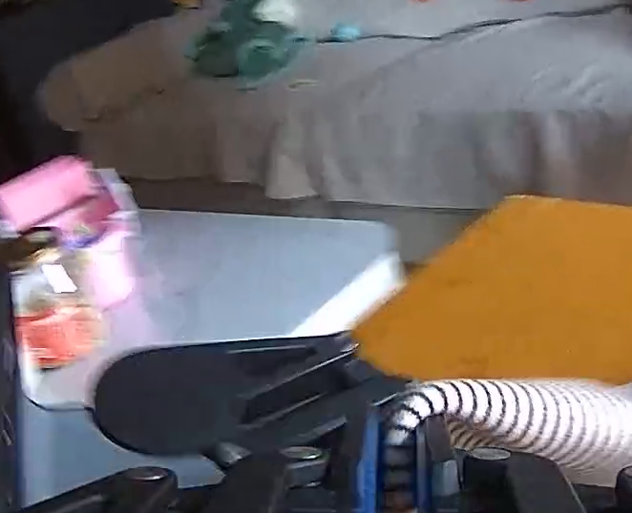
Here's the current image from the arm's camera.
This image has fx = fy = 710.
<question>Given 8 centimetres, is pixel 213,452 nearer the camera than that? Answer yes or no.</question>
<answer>No.</answer>
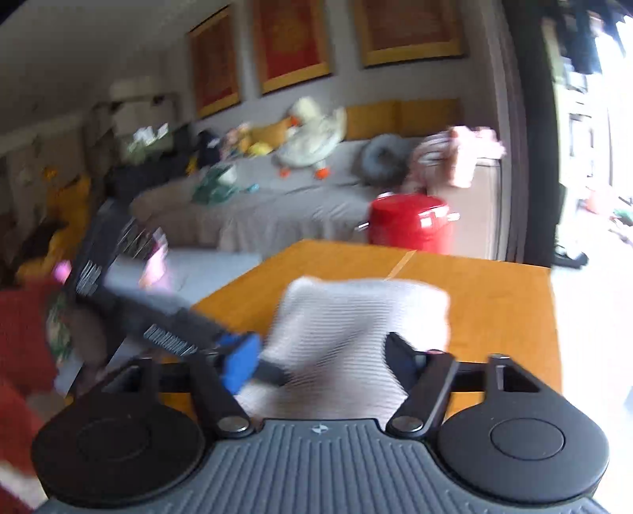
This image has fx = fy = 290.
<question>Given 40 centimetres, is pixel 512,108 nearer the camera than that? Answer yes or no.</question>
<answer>No.</answer>
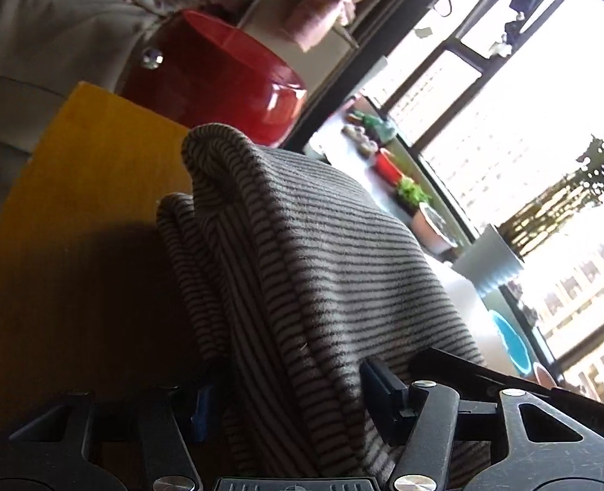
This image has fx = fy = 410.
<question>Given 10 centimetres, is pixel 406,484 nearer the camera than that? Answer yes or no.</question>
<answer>Yes.</answer>
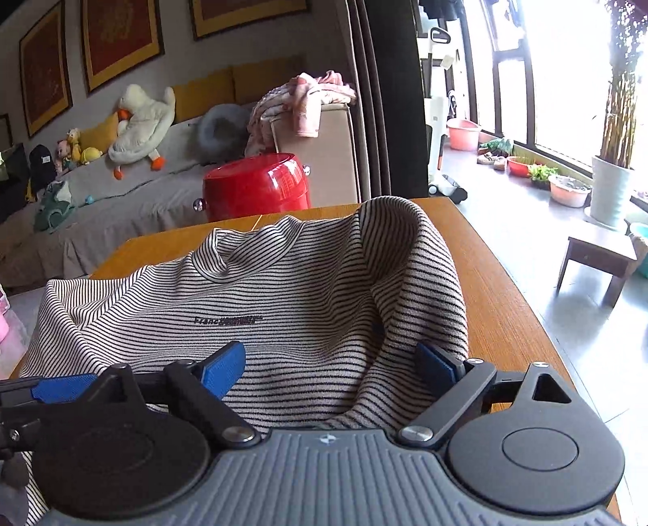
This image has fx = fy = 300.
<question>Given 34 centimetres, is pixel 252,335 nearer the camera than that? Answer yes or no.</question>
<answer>Yes.</answer>
